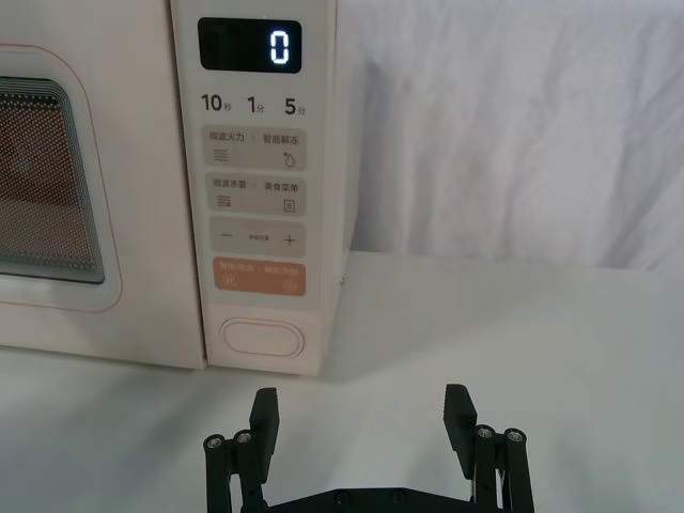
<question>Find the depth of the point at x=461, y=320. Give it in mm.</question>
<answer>391 mm.</answer>
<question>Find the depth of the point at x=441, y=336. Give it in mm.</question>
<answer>367 mm.</answer>
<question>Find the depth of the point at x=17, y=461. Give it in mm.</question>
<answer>235 mm.</answer>
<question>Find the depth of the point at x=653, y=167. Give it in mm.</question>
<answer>522 mm.</answer>
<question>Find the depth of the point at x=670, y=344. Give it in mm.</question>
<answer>371 mm.</answer>
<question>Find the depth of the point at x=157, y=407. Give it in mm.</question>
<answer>276 mm.</answer>
